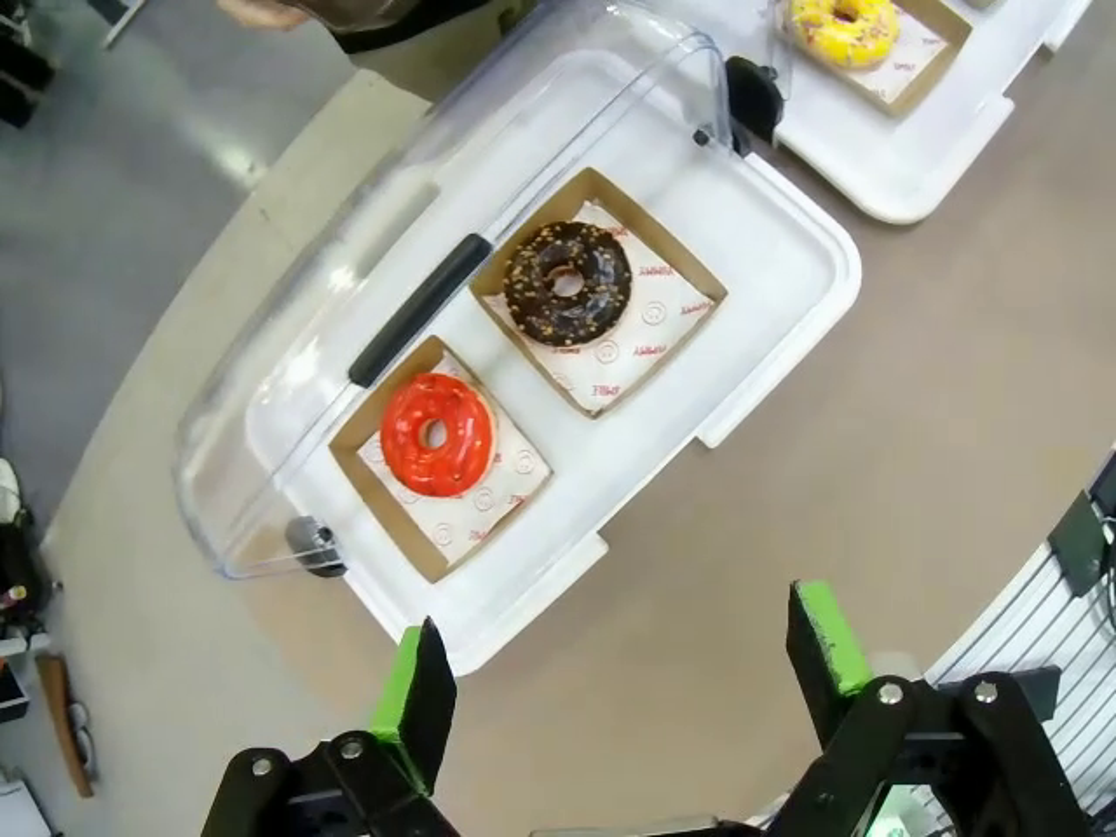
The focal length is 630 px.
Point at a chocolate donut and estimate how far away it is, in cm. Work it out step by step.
Location: (567, 251)
Opposite edges: (504, 284), (632, 284)
Span in the image = 632 - 504 = 128 px
True span ≈ 9.1 cm
Distance from the camera = focal length * true span / span in the image = 630 * 9.1 / 128 = 44.8 cm
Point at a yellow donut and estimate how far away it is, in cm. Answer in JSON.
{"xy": [850, 34], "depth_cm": 38.8}
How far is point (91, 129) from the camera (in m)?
1.857
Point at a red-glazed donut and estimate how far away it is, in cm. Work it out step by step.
Location: (447, 469)
Opposite edges: (437, 374), (437, 496)
Span in the image = 496 - 374 = 122 px
True span ≈ 9.0 cm
Distance from the camera = focal length * true span / span in the image = 630 * 9.0 / 122 = 46.5 cm
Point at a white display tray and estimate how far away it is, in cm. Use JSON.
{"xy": [789, 265], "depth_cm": 42.2}
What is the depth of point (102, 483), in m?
1.763
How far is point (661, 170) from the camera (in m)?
0.443
